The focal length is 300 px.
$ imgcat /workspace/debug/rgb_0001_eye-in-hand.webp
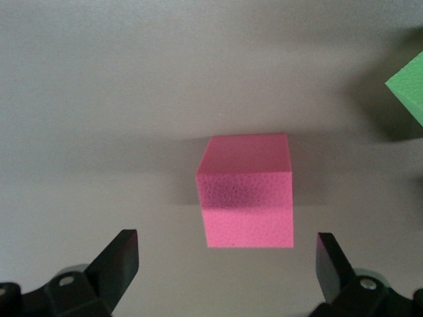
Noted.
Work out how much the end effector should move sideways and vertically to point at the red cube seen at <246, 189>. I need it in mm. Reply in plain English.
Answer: Needs 10 millimeters right and 24 millimeters up to point at the red cube seen at <246, 189>.
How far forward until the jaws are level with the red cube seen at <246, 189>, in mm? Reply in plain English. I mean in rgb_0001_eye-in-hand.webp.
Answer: 29 millimeters forward.
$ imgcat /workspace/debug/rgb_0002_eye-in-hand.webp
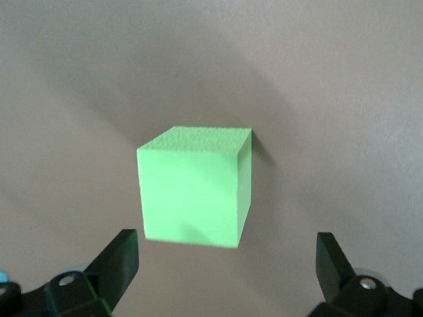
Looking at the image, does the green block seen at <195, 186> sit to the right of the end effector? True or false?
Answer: False
